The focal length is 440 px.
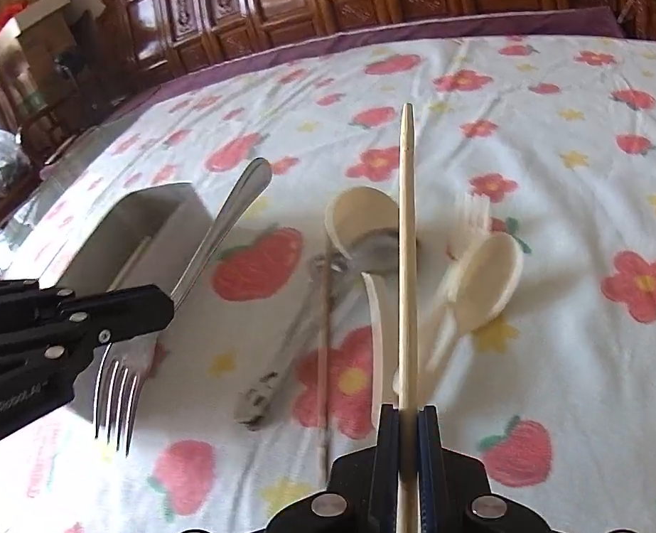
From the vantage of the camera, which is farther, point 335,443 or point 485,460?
point 335,443

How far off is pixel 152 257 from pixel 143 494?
0.168 m

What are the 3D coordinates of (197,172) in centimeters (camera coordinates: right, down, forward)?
(-16.2, -11.6, 51.2)

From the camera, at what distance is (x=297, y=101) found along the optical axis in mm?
565

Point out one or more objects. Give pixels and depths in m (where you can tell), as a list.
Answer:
- tray (148,224): 0.431 m
- pale chopstick (407,274)
- metal fork (212,239)

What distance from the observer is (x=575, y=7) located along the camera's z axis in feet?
2.940

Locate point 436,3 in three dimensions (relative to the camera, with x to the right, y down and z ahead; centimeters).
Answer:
(27.5, -77.2, 108.1)

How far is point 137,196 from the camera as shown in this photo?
0.410 metres

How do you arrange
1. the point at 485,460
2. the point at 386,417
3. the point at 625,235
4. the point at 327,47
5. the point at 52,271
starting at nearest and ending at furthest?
the point at 386,417
the point at 485,460
the point at 625,235
the point at 52,271
the point at 327,47

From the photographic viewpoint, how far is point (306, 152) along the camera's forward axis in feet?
1.449

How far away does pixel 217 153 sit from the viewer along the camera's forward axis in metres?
0.530

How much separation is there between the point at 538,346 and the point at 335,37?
123.0 centimetres

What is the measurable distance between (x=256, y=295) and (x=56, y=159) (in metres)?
1.645

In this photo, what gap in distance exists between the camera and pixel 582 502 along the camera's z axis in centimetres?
14.5

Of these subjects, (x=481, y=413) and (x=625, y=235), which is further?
(x=625, y=235)

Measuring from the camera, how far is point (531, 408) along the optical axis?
18.6 centimetres

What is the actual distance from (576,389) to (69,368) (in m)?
0.220

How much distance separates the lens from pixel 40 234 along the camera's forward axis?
63.6cm
